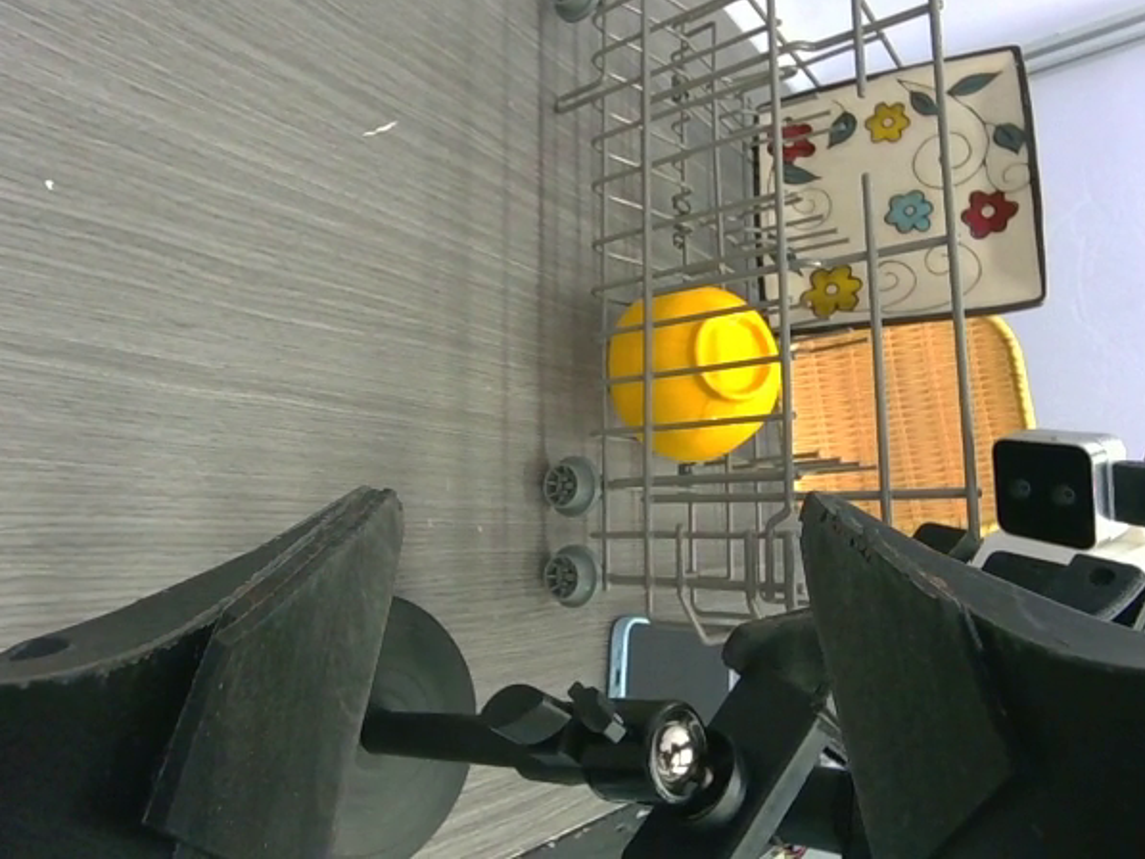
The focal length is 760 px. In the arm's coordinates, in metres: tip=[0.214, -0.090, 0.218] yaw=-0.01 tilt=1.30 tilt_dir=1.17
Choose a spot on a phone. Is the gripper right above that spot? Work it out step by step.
Phone: at (658, 658)
Where the gripper would land: (132, 528)
Offset right in the picture: about 0.334 m
Offset up in the picture: about -0.076 m
Picture right, in the arm's axes = (cos(yaw), sin(yaw)) = (cos(-0.01), sin(-0.01)) = (1.000, -0.010)
Picture up, in the arm's axes = (-sin(yaw), cos(yaw)) = (0.010, 1.000)
Move = offset right * picture right + offset up * picture up = 0.334 * (1.000, -0.010) + (-0.076) * (0.010, 1.000) = (0.333, -0.079) m
Goal = tip + move = (0.214, -0.090) + (0.333, -0.079) = (0.547, -0.169) m
Distance to move = sqrt(0.333^2 + (-0.079)^2) = 0.342 m
Lined up (within 0.02 m)? 0.342 >= 0.02, so no
